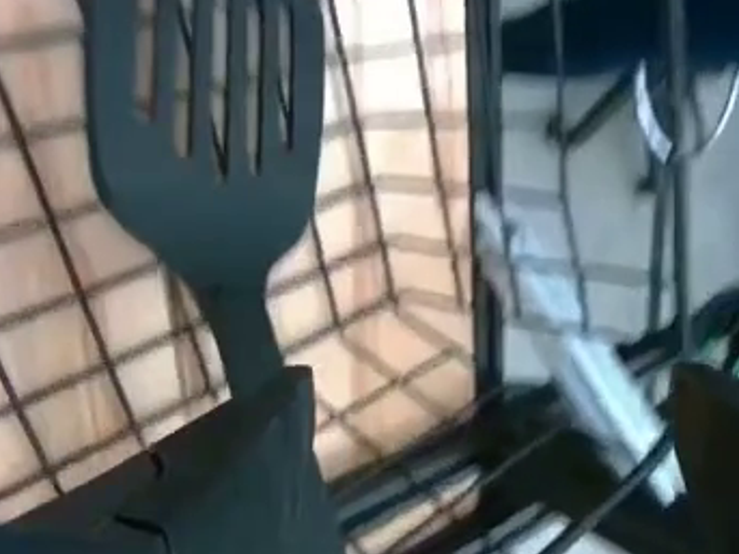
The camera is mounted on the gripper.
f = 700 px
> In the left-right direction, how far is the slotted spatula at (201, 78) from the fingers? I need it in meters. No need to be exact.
Just about 0.09 m to the left.
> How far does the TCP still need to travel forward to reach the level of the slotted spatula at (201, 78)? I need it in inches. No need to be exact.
5 in along the approach axis.
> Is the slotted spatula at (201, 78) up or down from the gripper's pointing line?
Move the gripper up.
